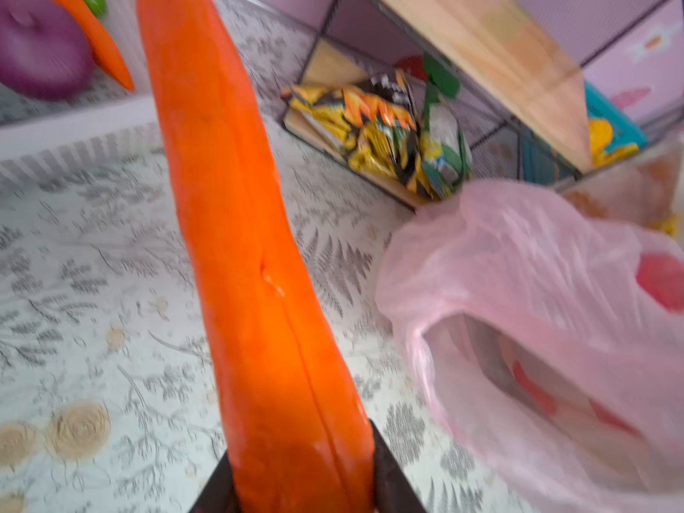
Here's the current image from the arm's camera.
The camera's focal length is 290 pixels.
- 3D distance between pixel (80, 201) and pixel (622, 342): 41.3 cm
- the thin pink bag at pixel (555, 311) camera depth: 20.8 cm
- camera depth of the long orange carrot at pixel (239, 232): 6.5 cm
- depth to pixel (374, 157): 35.1 cm
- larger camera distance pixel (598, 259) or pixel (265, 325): pixel (598, 259)
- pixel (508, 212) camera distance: 24.1 cm
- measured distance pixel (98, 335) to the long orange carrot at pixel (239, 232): 23.7 cm
